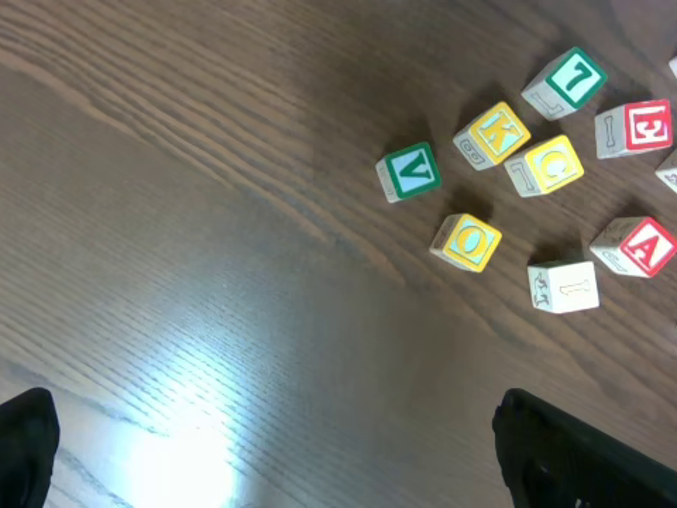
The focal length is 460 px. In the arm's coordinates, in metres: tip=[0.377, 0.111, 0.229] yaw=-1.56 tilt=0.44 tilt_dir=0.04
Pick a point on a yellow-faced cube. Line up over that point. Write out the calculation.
Yellow-faced cube: at (545, 168)
Where the gripper would land: (273, 297)
Error right in the picture ≈ 0.174 m
Error up in the picture ≈ 0.089 m
Picture right, in the arm's axes = (cos(yaw), sin(yaw)) = (cos(-1.56), sin(-1.56)) = (0.011, -1.000)
Picture up, in the arm's axes = (-sin(yaw), cos(yaw)) = (1.000, 0.011)
Move = error right × picture right + error up × picture up = 0.174 × (0.011, -1.000) + 0.089 × (1.000, 0.011) = (0.091, -0.173) m
Goal = tip + move = (0.377, 0.111) + (0.091, -0.173) = (0.468, -0.062) m
Length of the move = √(0.091² + (-0.173)²) = 0.195 m
Lined up before moving (within 0.02 m)? 0.195 ≥ 0.02, so no
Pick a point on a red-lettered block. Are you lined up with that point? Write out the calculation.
Red-lettered block: at (632, 129)
Where the gripper would land: (273, 297)
Error right in the picture ≈ 0.228 m
Error up in the picture ≈ 0.116 m
Picture right, in the arm's axes = (cos(yaw), sin(yaw)) = (cos(-1.56), sin(-1.56)) = (0.011, -1.000)
Picture up, in the arm's axes = (-sin(yaw), cos(yaw)) = (1.000, 0.011)
Move = error right × picture right + error up × picture up = 0.228 × (0.011, -1.000) + 0.116 × (1.000, 0.011) = (0.119, -0.227) m
Goal = tip + move = (0.377, 0.111) + (0.119, -0.227) = (0.496, -0.116) m
Length of the move = √(0.119² + (-0.227)²) = 0.256 m
Lined up (within 0.02 m)? 0.256 ≥ 0.02, so no
